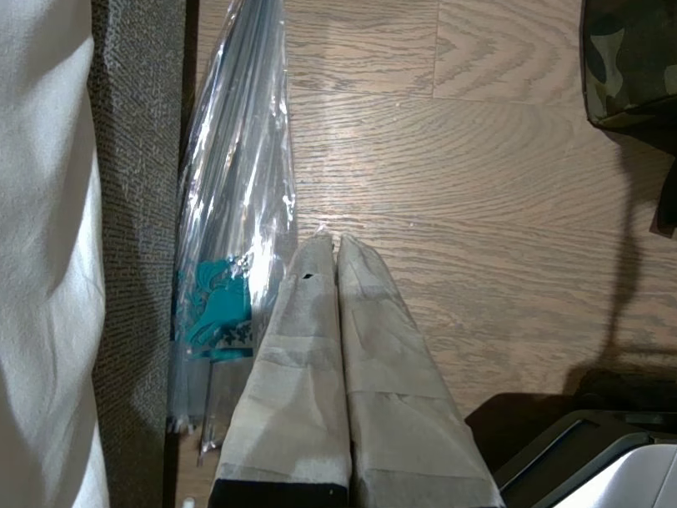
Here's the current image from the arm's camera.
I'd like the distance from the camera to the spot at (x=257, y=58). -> Roughly 585 mm.
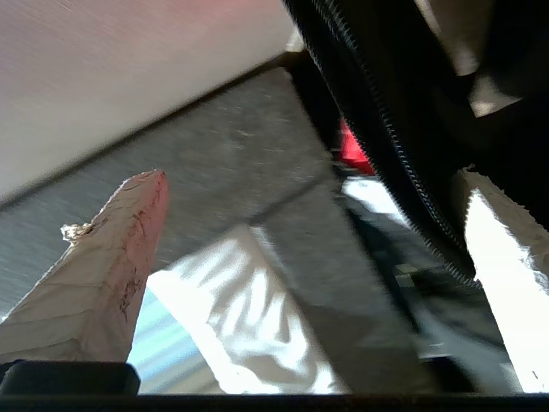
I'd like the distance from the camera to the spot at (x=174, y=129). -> Roughly 738 mm.
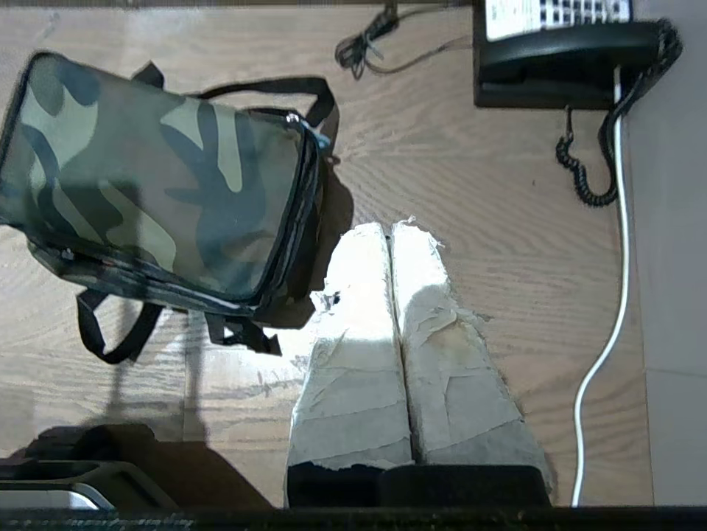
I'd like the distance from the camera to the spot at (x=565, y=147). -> Roughly 657 mm.
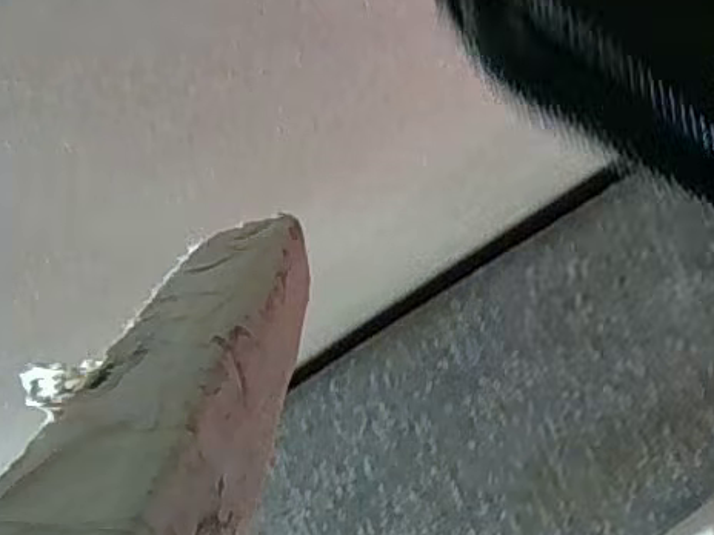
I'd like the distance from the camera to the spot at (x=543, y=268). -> Roughly 779 mm.
